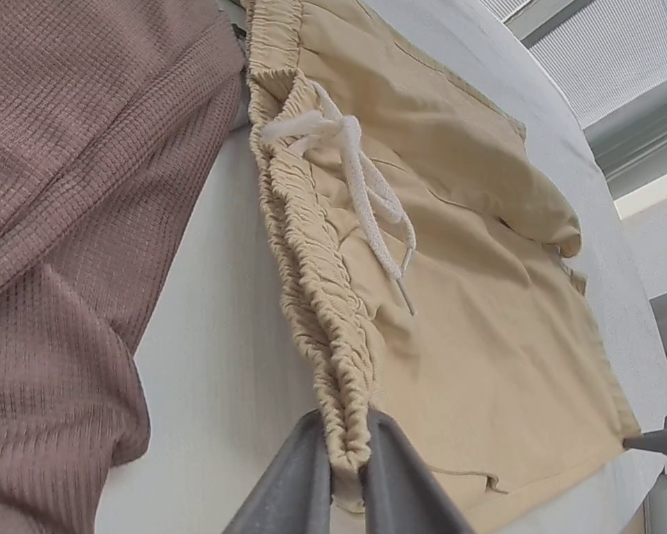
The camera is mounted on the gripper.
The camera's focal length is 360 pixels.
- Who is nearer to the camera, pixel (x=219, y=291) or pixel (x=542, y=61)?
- pixel (x=219, y=291)
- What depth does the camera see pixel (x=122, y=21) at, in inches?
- about 4.7 inches
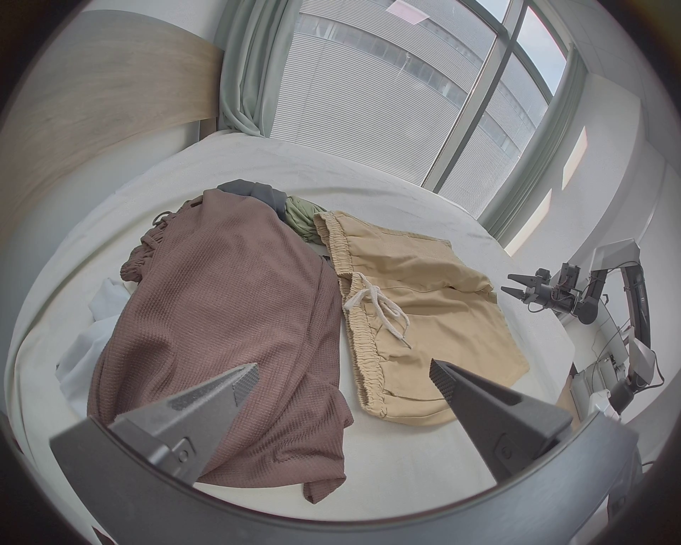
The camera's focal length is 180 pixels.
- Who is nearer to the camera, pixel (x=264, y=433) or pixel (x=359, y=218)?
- pixel (x=264, y=433)
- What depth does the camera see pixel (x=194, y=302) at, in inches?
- about 5.3 inches
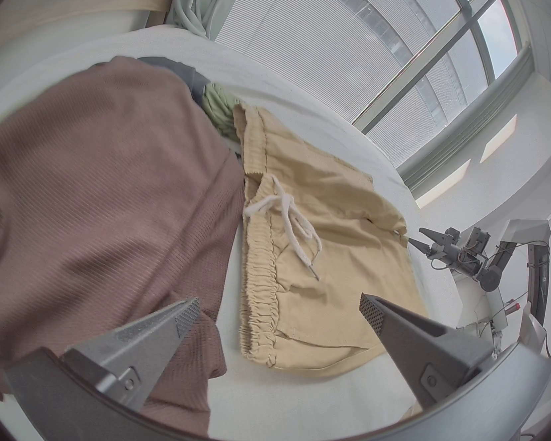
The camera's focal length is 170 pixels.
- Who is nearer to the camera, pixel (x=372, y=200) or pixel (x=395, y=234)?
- pixel (x=372, y=200)
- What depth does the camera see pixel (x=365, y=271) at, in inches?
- about 10.1 inches
